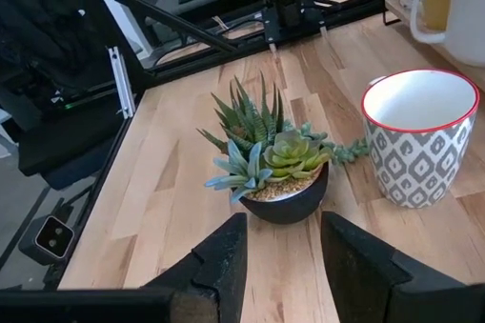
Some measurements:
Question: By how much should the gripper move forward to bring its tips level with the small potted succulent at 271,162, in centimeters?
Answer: 17.4 centimetres

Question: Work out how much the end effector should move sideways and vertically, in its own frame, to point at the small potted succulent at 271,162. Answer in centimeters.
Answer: 0.2 centimetres right; 3.6 centimetres down

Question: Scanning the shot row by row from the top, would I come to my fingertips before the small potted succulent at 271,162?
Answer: no

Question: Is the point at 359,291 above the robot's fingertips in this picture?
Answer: no

